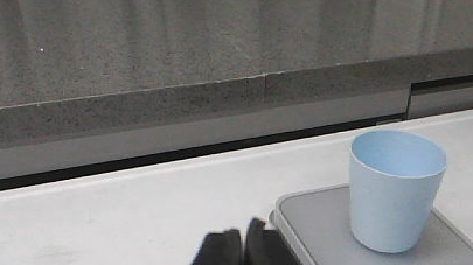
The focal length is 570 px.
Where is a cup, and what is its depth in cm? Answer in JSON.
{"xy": [382, 176], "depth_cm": 43.0}
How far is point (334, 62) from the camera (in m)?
0.694
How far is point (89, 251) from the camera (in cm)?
52.9
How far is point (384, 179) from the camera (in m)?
0.430
